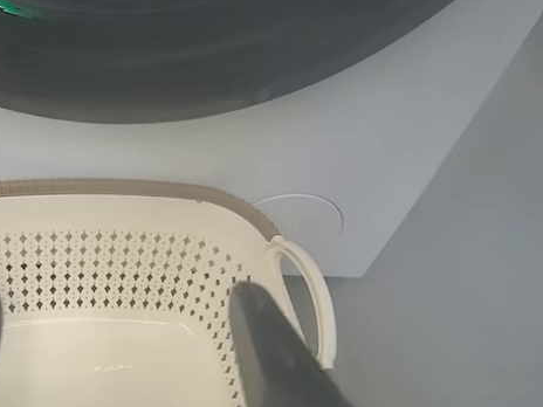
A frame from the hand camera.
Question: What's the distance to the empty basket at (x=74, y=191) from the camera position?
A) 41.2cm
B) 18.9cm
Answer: A)

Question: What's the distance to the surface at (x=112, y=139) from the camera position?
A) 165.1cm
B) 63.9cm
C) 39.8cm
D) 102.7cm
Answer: C)

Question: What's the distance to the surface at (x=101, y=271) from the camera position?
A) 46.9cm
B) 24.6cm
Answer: A)

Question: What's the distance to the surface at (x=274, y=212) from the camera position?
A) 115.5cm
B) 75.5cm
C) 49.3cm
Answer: C)

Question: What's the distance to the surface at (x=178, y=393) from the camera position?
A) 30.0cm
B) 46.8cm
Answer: B)

